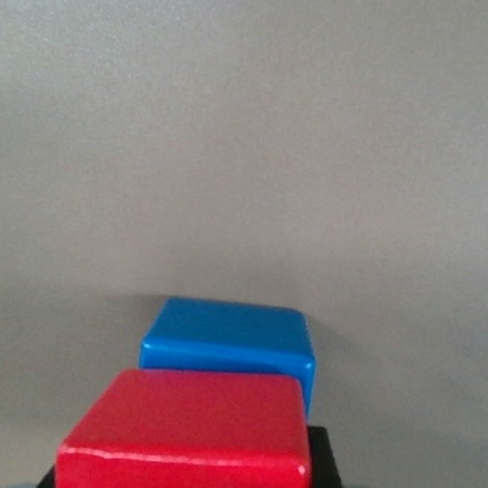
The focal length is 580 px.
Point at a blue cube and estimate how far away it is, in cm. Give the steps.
Pixel: (229, 343)
Edges: (155, 321), (315, 365)
Size in the image = √((315 − 155)² + (365 − 321)²) = 166 px
Physical size ≈ 5.3 cm
Depth = focal length × physical size ÷ size in the image = 580 × 5.3 ÷ 166 = 18.5 cm
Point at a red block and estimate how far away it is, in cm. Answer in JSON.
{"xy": [181, 476], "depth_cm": 12.0}
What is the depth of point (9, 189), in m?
0.203
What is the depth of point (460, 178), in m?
0.200
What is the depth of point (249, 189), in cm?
20.2
